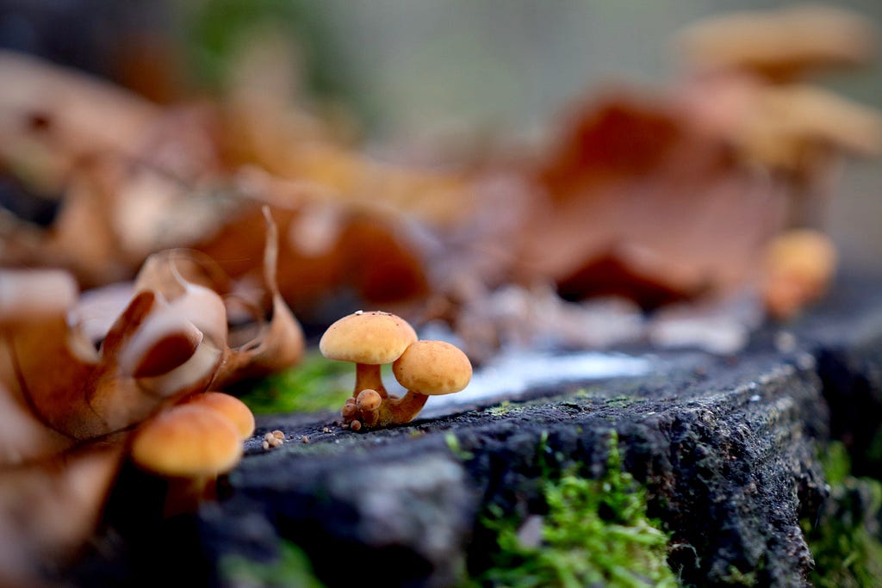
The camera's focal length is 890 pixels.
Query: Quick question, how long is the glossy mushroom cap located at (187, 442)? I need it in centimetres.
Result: It comes to about 1.7 cm.
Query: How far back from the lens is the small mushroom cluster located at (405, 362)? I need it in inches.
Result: Roughly 6.7 in from the viewpoint.
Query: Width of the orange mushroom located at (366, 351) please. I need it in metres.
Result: Just about 0.015 m.
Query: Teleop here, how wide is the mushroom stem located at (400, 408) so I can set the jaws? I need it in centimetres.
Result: 0.6 cm
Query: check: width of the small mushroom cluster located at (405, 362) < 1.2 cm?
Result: no
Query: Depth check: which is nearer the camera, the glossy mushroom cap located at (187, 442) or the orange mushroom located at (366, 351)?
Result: It looks like the glossy mushroom cap is nearer.
